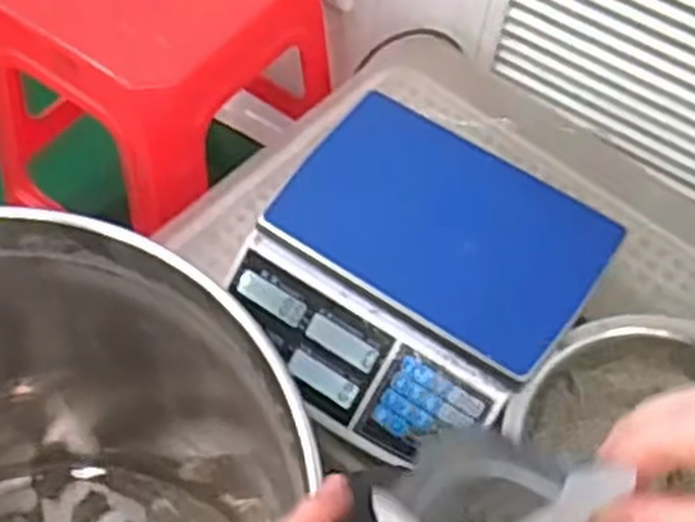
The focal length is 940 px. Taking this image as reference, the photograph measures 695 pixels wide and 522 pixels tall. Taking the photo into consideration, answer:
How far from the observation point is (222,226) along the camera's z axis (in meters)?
0.94

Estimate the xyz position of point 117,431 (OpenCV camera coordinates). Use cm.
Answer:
(-28.8, 21.3, 117.0)

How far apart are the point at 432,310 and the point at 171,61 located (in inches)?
14.67

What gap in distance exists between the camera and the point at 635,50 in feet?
3.50

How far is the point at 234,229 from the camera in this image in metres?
0.94

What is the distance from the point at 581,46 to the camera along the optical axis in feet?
3.60

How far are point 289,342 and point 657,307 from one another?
1.214ft

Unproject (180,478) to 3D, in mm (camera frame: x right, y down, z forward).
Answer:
(-207, 269, 1157)

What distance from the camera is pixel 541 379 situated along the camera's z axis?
76.9cm

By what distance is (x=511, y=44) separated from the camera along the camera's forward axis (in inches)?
44.59

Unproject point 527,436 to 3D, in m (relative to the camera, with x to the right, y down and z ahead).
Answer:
(0.147, 0.143, 0.768)

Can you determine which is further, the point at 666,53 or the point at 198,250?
the point at 666,53

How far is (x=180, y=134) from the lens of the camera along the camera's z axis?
3.157ft

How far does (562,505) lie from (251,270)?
0.47m

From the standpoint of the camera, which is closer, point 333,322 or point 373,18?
point 333,322

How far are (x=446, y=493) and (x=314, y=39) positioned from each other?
0.78 meters

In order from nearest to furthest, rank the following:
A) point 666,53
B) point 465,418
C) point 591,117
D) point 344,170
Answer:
point 465,418, point 344,170, point 666,53, point 591,117

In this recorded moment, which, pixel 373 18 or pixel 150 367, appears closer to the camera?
pixel 150 367

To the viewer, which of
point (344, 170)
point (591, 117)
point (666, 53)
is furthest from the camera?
point (591, 117)

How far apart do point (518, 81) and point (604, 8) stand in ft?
0.50

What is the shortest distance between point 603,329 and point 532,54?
46.1 cm

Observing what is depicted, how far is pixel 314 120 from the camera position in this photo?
103.0cm

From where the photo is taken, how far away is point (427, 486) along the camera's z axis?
407 millimetres
